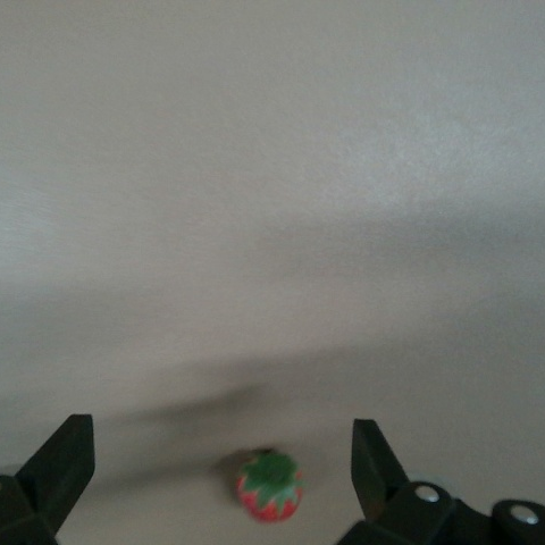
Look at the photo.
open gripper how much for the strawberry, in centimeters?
I'd put it at 3.0 centimeters.

